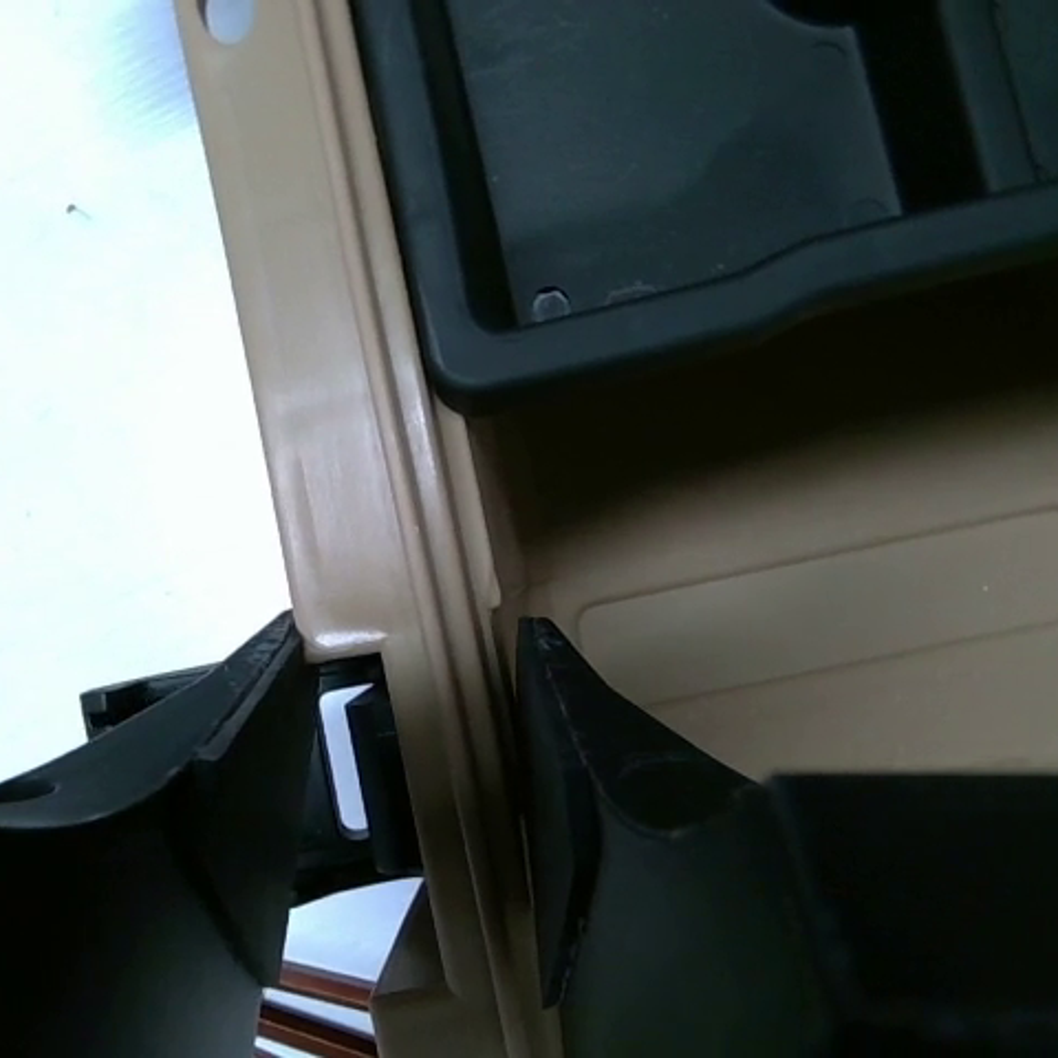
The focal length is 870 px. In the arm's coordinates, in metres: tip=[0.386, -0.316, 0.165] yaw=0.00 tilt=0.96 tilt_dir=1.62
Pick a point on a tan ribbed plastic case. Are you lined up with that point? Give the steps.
Tan ribbed plastic case: pixel (865, 541)
Spot straight below the gripper: (417, 634)
Gap right in the image ≈ 0.126 m
Gap up in the image ≈ 0.024 m
Image right, in the arm's axes = (cos(yaw), sin(yaw)) = (cos(0.00), sin(0.00)) = (1.000, 0.000)
Image up, in the arm's axes = (-sin(yaw), cos(yaw)) = (0.000, 1.000)
Move = gap right × image right + gap up × image up = 0.126 × (1.000, 0.000) + 0.024 × (0.000, 1.000) = (0.126, 0.024) m
Goal = tip + move = (0.386, -0.316) + (0.126, 0.024) = (0.512, -0.292) m
Length of the move = √(0.126² + 0.024²) = 0.128 m
Lined up (within 0.02 m)? 0.128 ≥ 0.02, so no
